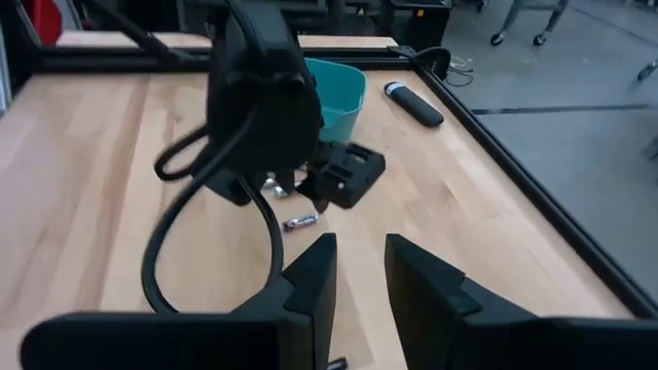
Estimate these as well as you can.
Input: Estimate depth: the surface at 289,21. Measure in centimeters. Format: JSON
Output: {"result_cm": 19}
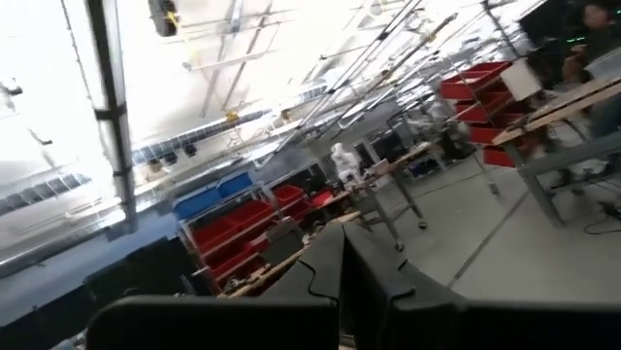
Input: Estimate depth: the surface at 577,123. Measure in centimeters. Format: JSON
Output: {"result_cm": 256}
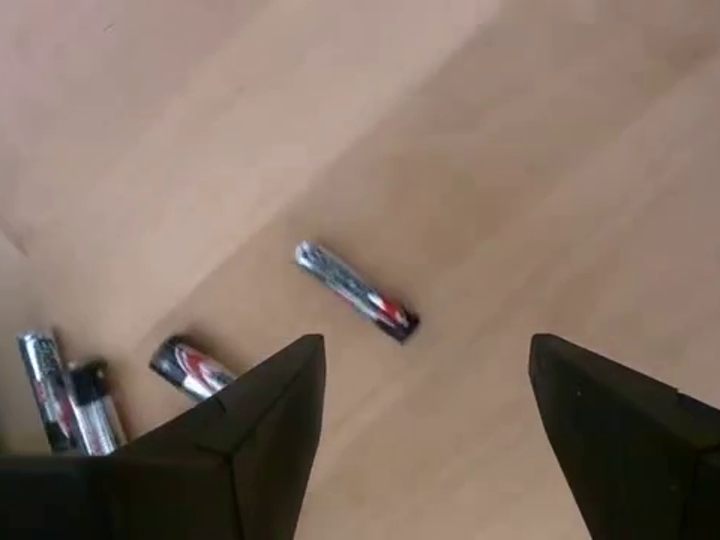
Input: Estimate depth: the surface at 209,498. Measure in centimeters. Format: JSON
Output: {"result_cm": 6}
